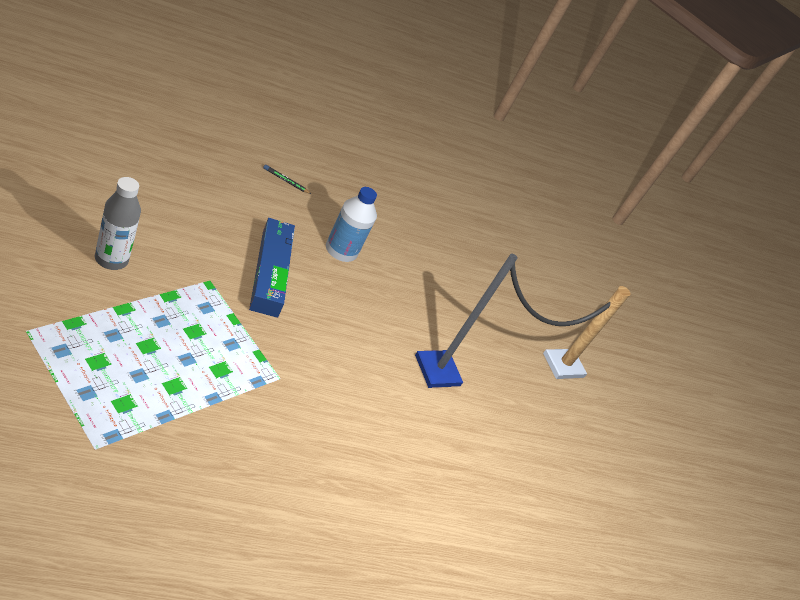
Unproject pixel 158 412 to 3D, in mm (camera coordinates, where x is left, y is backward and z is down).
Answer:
(332, -1211, 155)

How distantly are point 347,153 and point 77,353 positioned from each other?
29.52 inches

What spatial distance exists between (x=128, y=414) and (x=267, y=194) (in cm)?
55.2

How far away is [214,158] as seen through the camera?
1.613 m

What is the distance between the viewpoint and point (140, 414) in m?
1.198

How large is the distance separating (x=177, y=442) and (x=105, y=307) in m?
0.248

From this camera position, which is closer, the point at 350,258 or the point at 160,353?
the point at 160,353

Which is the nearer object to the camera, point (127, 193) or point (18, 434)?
point (18, 434)

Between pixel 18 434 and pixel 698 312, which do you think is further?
pixel 698 312

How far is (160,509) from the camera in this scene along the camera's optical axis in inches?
44.01

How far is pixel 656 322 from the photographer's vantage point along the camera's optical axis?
1.795 m

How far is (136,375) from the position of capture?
1.237m

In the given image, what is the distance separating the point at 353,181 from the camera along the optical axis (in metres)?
1.725

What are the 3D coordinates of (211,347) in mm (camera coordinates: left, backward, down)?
(283, -1320, 71)

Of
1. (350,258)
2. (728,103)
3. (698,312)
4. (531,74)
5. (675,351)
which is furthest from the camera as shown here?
(728,103)

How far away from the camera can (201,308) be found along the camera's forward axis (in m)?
1.364

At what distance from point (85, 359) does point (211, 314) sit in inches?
8.28

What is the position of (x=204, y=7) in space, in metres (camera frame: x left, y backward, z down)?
(0.431, -1.940, -0.644)

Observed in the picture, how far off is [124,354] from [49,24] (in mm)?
800

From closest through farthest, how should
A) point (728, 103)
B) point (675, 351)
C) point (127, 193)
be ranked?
point (127, 193)
point (675, 351)
point (728, 103)

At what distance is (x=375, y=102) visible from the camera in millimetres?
1947

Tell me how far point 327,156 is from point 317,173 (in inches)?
2.56

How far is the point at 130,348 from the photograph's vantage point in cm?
126.4
